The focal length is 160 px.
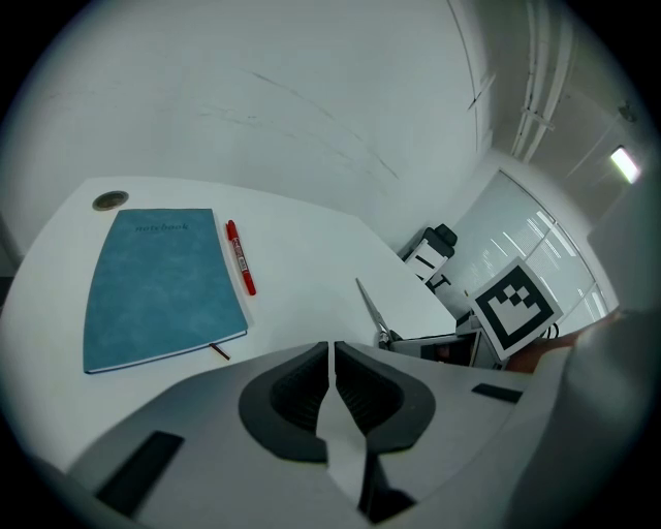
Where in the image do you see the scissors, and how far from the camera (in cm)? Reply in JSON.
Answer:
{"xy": [375, 309], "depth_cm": 25.9}

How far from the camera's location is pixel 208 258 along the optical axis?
152 mm

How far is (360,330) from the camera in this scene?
212 mm

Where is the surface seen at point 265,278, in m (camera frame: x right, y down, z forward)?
(-0.083, 0.017, 0.195)

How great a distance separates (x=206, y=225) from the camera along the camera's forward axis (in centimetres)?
18.4

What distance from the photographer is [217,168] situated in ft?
1.356

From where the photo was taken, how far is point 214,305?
0.123 metres

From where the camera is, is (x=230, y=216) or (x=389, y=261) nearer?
(x=230, y=216)

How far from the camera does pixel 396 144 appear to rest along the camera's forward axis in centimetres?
72.6

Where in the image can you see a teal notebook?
[161,284]

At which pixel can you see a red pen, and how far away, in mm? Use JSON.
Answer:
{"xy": [240, 256], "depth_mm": 184}

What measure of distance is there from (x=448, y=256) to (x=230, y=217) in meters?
2.366

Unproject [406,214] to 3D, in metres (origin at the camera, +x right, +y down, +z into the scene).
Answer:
(0.747, -0.498, 1.386)

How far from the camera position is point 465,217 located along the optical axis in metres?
1.765

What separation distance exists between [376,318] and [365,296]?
0.160ft

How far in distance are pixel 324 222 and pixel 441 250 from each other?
2.050 m

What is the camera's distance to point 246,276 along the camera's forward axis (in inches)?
6.66

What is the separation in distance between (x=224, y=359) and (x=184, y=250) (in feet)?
0.421

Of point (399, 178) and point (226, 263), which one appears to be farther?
point (399, 178)

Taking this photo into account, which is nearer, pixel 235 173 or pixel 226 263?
pixel 226 263
